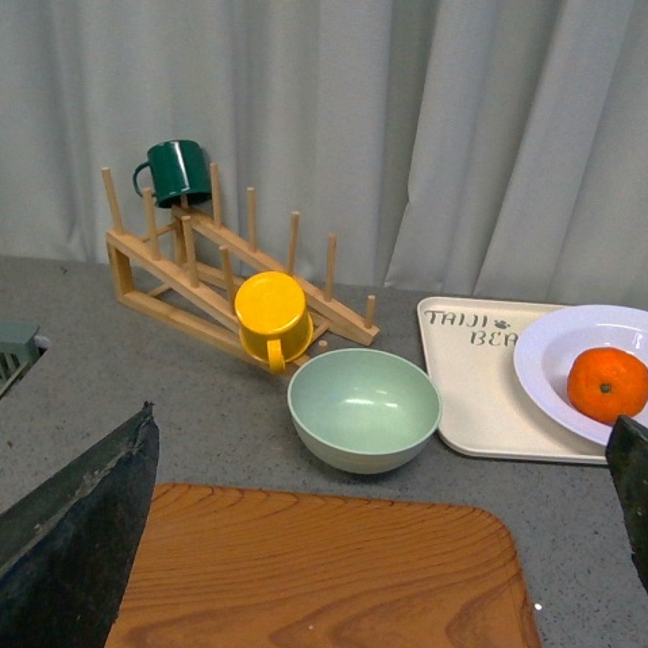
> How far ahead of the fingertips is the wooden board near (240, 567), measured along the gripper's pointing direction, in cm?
about 16.9 cm
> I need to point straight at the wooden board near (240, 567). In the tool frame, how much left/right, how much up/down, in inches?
2.9 in to the left / 10.7 in down
